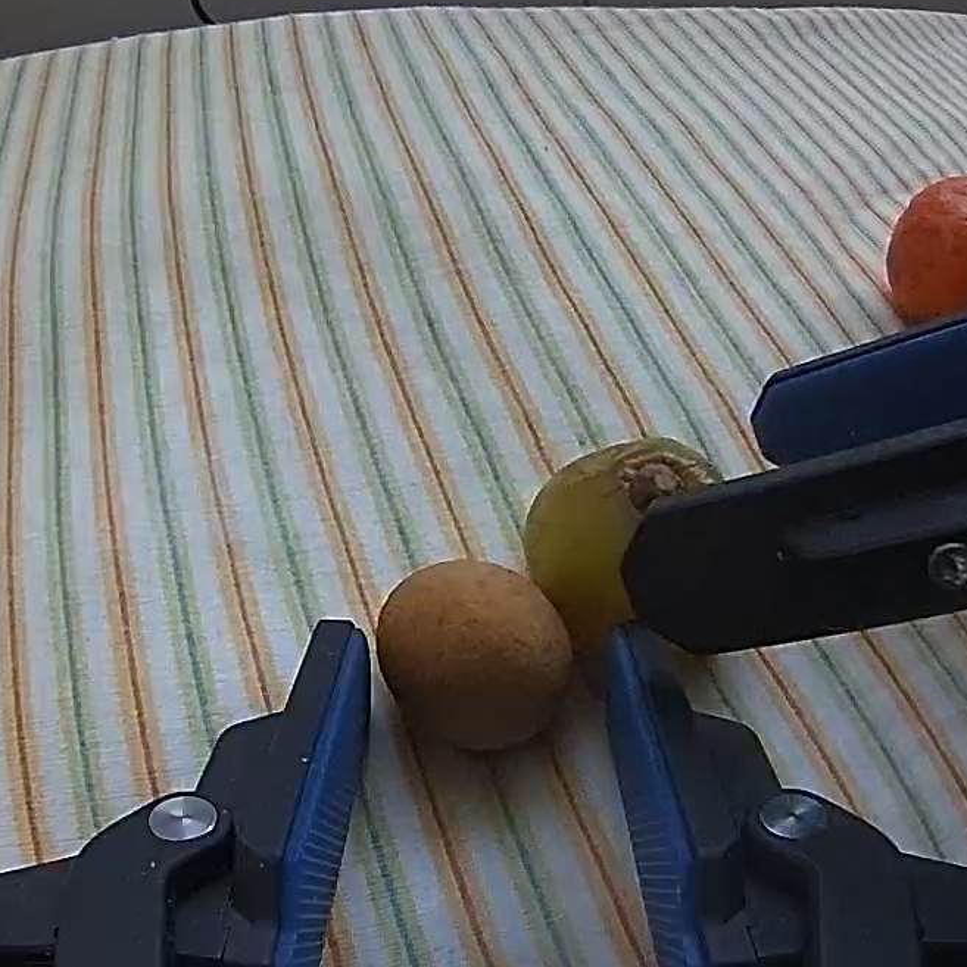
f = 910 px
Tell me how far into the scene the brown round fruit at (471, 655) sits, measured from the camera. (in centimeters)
11.2 cm
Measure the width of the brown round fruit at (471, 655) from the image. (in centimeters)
2.4 cm
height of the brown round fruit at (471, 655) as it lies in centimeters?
1.8 cm
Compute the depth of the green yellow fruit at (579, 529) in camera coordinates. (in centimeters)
12.2 cm
